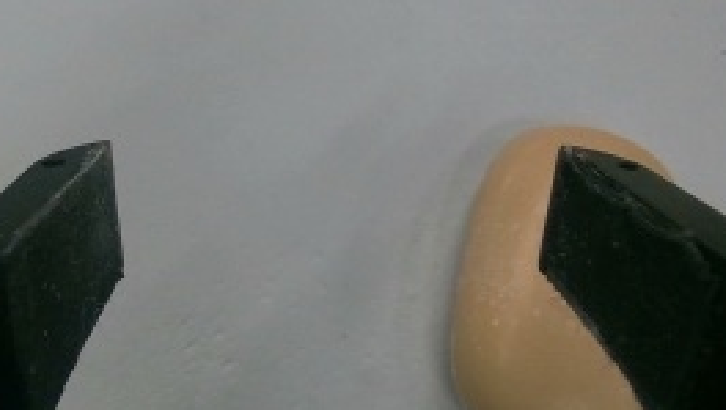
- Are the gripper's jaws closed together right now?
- No, the jaws are open with a wide gap between them.
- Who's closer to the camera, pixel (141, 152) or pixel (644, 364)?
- Pixel (644, 364)
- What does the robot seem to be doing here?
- It looks like the open gripper is positioned over a smooth rounded object, perhaps to pick it up or after letting it go.
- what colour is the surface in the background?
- Light grey
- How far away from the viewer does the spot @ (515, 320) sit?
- About 6.0 inches
